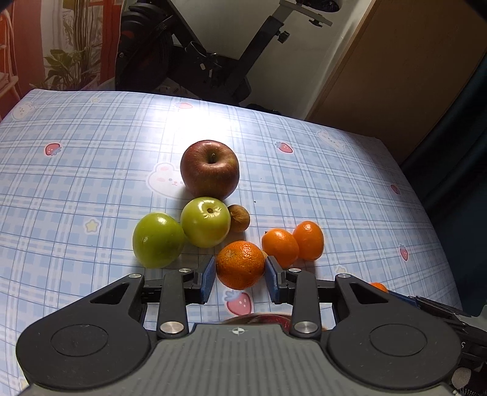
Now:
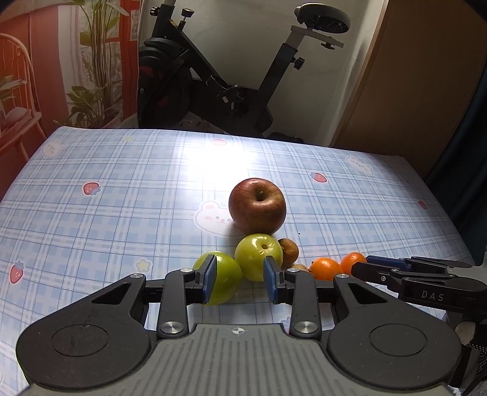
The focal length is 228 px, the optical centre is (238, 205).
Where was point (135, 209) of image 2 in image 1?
[91, 169]
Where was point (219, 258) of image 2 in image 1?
[162, 219]
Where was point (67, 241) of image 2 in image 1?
[25, 202]
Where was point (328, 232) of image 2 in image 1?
[287, 204]
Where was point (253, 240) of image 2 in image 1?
[200, 203]
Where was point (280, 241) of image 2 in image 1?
[230, 207]
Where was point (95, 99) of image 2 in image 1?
[73, 62]
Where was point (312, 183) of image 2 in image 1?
[276, 152]
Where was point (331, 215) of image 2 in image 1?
[292, 186]
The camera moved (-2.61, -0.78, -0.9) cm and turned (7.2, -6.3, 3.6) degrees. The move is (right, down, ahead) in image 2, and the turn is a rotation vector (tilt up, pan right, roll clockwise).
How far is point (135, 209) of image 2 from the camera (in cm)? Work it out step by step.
Same point in image 1: (91, 169)
Lens distortion: too large to triangulate
Depth by eye: about 26.3 cm
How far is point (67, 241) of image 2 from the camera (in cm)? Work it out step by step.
Same point in image 1: (25, 202)
Lens distortion: too large to triangulate
Depth by eye: about 21.1 cm
